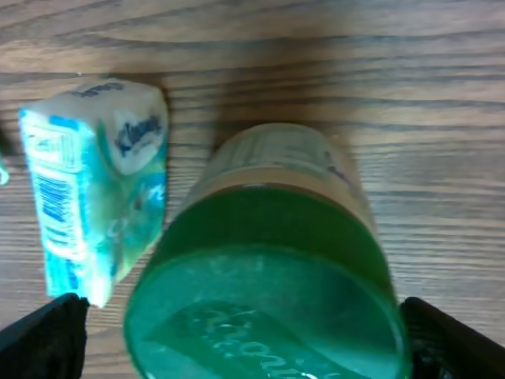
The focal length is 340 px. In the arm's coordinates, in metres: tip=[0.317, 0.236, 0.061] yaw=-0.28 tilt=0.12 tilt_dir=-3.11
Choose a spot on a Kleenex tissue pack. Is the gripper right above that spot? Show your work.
Kleenex tissue pack: at (93, 127)
Spot straight below the gripper: (250, 313)
Gap right in the image ≈ -0.047 m
Gap up in the image ≈ 0.046 m
Image right, in the arm's axes = (cos(yaw), sin(yaw)) = (cos(-0.28), sin(-0.28)) = (0.961, -0.276)
Image up, in the arm's axes = (-sin(yaw), cos(yaw)) = (0.276, 0.961)
Move = gap right × image right + gap up × image up = -0.047 × (0.961, -0.276) + 0.046 × (0.276, 0.961) = (-0.032, 0.057) m
New position = tip + move = (0.317, 0.236) + (-0.032, 0.057) = (0.285, 0.293) m
Distance to move = √((-0.032)² + 0.057²) = 0.065 m
Lined up (within 0.02 m)? 0.065 ≥ 0.02, so no
